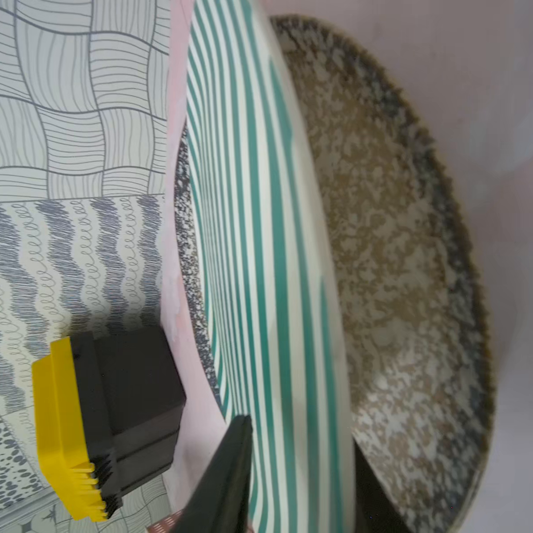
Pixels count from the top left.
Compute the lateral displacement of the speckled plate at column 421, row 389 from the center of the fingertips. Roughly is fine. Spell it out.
right by five centimetres
